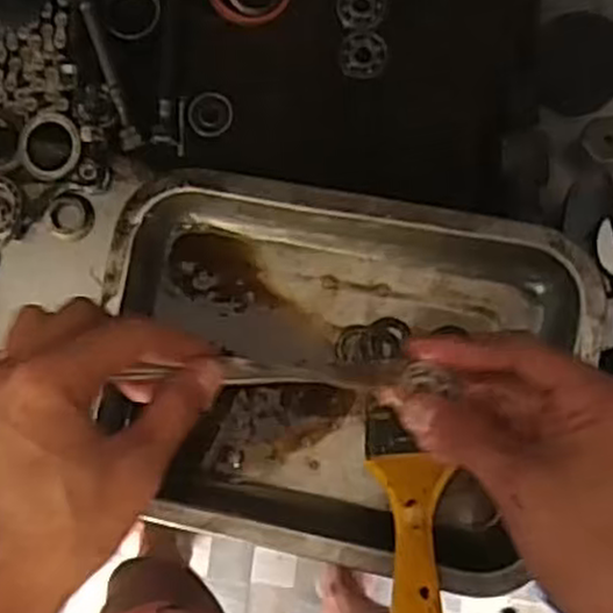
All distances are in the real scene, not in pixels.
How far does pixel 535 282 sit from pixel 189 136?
0.695ft

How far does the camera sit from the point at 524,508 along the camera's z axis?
0.334m

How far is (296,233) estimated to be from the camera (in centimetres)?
48.8

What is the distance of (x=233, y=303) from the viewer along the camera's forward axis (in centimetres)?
49.0

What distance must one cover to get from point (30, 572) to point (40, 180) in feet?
0.839

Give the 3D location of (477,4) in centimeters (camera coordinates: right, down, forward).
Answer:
(9.6, -17.0, 49.0)

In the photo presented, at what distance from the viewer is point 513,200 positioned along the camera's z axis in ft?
1.578

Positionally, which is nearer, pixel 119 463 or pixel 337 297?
pixel 119 463

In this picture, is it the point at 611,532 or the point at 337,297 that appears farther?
the point at 337,297

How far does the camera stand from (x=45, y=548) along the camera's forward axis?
315 millimetres

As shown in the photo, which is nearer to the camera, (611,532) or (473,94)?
(611,532)

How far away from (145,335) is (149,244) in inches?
4.30

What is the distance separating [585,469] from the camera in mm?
332

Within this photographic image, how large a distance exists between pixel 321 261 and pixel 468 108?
11.9 centimetres

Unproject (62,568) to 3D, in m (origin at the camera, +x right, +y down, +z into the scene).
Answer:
(-0.094, 0.101, 0.319)

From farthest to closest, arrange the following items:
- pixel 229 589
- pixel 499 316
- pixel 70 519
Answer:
pixel 229 589
pixel 499 316
pixel 70 519

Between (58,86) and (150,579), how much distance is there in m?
0.566

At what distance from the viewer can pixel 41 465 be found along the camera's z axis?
320 mm

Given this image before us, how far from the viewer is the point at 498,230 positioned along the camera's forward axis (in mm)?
436

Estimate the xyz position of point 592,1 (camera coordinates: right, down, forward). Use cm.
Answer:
(16.9, -18.0, 51.8)

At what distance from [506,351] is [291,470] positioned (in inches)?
6.48

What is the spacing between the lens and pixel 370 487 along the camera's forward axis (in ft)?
1.518

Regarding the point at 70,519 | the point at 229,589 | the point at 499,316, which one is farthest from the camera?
the point at 229,589
